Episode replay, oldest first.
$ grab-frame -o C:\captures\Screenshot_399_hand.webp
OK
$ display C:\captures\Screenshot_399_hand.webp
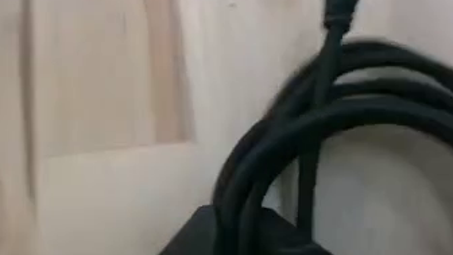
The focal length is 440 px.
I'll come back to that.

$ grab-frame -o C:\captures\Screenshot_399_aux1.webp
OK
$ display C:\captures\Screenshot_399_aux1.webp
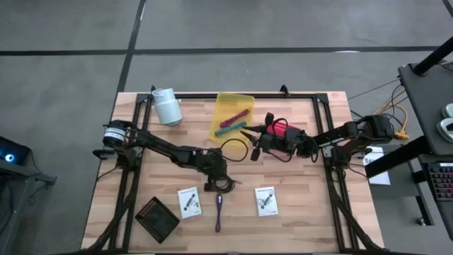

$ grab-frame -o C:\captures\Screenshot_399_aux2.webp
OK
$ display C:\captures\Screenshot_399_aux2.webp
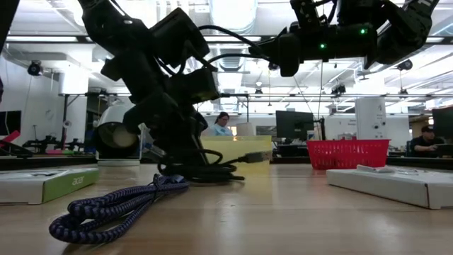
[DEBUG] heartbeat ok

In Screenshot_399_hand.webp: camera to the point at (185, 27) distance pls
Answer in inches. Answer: ~5 in.
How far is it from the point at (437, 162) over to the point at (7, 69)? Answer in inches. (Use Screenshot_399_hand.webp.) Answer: ~4 in.
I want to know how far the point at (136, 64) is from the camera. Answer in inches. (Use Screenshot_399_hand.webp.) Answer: ~4 in.
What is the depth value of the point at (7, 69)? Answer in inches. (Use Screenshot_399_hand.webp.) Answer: ~4 in.
